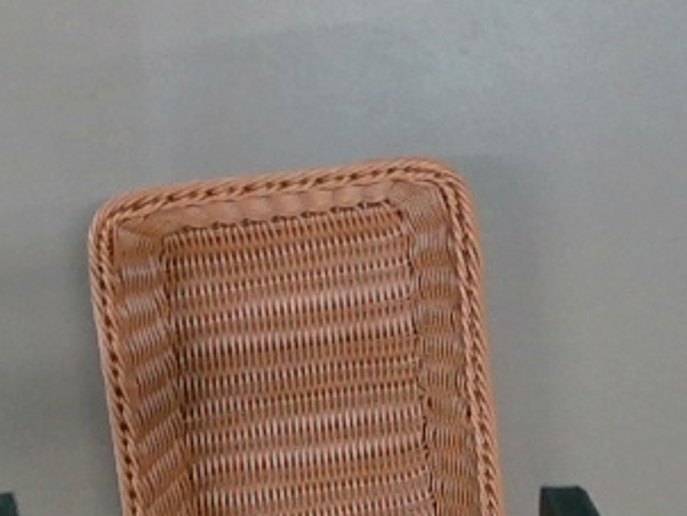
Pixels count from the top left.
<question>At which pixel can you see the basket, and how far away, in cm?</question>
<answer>301,421, 62.8 centimeters</answer>
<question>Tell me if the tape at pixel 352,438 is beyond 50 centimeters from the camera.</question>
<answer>This photo doesn't show any tape.</answer>
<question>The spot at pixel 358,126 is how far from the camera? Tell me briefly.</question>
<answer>It's about 60.4 centimeters away.</answer>
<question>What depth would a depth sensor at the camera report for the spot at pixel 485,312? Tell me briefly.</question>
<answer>It's 62.9 centimeters away.</answer>
